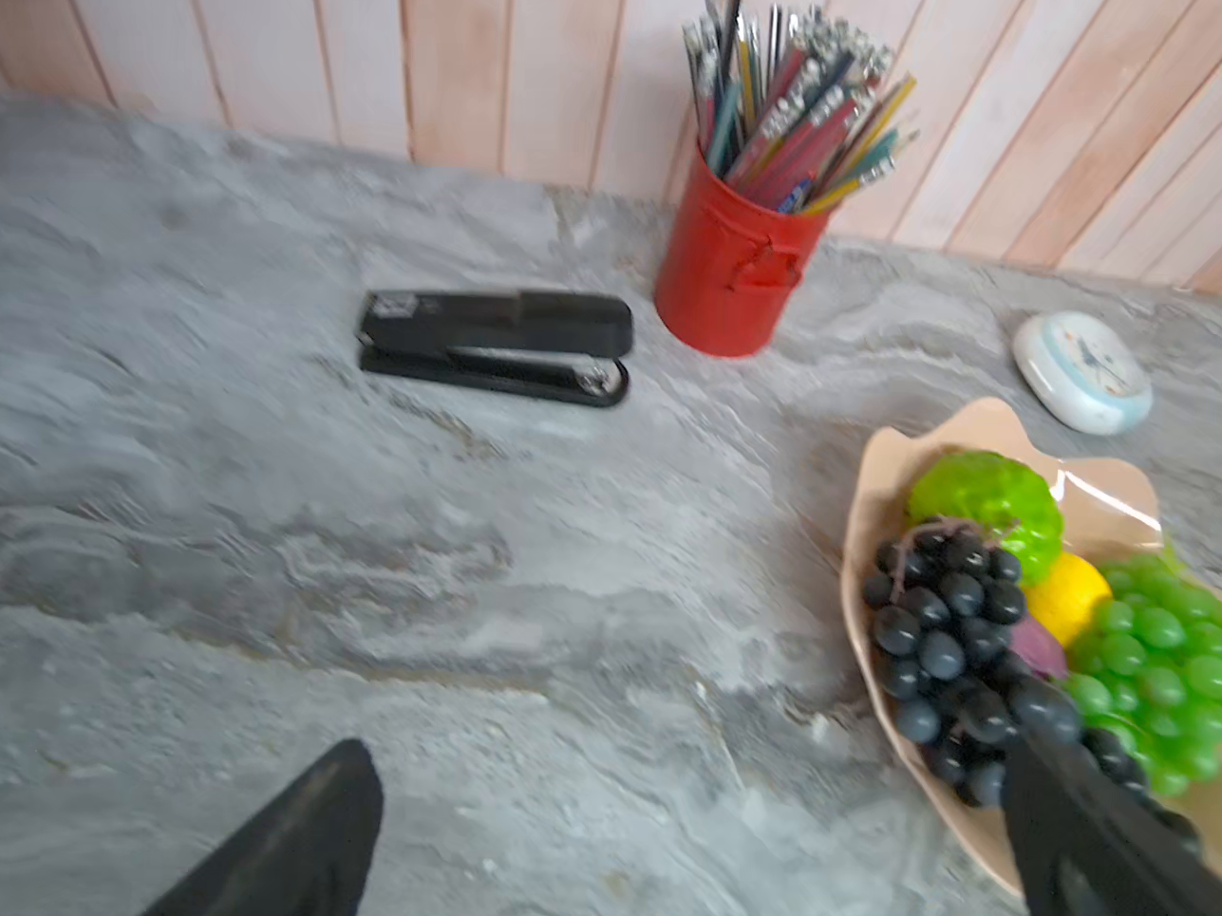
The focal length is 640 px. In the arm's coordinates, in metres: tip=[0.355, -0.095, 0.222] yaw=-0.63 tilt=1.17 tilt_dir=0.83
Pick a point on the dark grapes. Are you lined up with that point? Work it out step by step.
Dark grapes: pixel (942, 637)
Going straight down, the gripper lands at: (549, 900)
Gap right in the picture: about 0.143 m
Gap up in the picture: about 0.077 m
Picture right, in the arm's axes = (cos(yaw), sin(yaw)) = (cos(-0.63), sin(-0.63)) = (0.808, -0.589)
Picture up, in the arm's axes = (-sin(yaw), cos(yaw)) = (0.589, 0.808)
Move = gap right * picture right + gap up * picture up = 0.143 * (0.808, -0.589) + 0.077 * (0.589, 0.808) = (0.161, -0.022) m
Goal = tip + move = (0.355, -0.095) + (0.161, -0.022) = (0.516, -0.117) m
Distance to move = sqrt(0.161^2 + (-0.022)^2) = 0.162 m
Lined up (within 0.02 m)? 0.162 >= 0.02, so no
